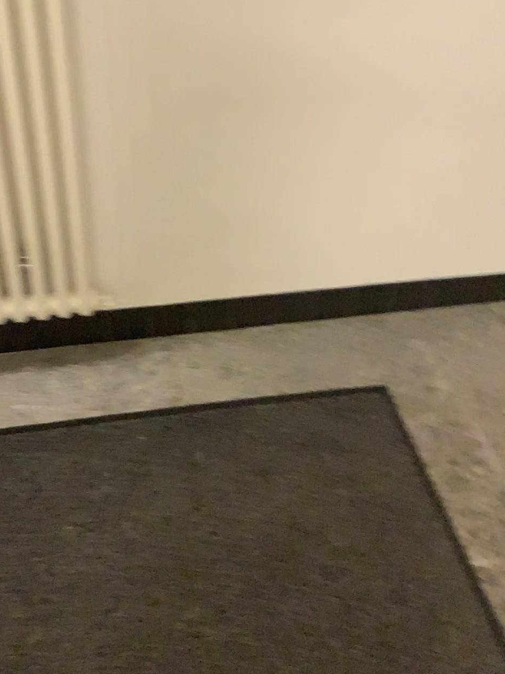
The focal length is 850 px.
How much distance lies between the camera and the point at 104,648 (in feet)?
4.69

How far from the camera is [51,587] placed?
4.94 ft

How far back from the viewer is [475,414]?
6.14ft

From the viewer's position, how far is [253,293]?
6.61 ft

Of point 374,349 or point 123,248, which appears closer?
point 123,248

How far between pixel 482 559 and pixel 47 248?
1054 mm

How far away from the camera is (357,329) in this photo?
6.82 feet

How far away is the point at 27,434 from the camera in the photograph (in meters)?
1.78

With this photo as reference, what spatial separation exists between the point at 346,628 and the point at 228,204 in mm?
878

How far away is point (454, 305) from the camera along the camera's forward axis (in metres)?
2.14

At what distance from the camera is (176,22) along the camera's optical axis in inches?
60.4

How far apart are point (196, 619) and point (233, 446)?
390 mm

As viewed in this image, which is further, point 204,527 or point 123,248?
point 123,248

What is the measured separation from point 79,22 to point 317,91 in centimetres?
49

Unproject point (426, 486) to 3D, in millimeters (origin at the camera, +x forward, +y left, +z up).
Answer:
(1724, -343, -294)

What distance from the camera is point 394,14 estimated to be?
1.61 meters

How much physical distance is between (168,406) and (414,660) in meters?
0.71

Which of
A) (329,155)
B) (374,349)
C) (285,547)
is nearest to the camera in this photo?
(285,547)

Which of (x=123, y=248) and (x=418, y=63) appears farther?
(x=123, y=248)

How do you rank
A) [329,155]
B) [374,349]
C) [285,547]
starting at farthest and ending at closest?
[374,349] → [329,155] → [285,547]

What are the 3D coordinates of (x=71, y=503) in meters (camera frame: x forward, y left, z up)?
(1.65, 0.35, -0.32)

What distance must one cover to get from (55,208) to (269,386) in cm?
61

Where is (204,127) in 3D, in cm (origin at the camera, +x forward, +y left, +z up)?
(170, 10, 42)
